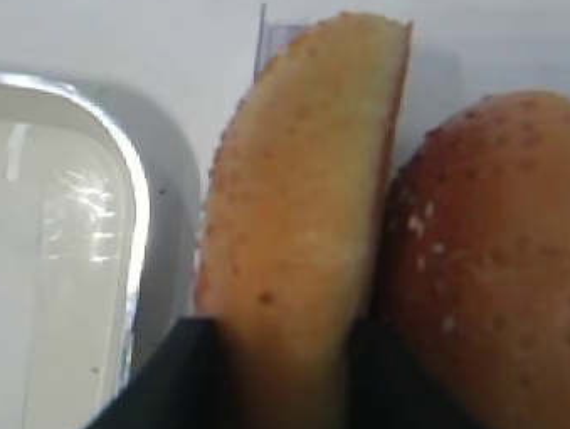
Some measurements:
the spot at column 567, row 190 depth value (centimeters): 11.5
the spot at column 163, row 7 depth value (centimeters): 20.9
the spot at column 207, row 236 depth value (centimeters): 12.0
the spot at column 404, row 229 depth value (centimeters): 12.9
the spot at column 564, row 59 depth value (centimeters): 20.1
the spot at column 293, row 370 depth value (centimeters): 10.6
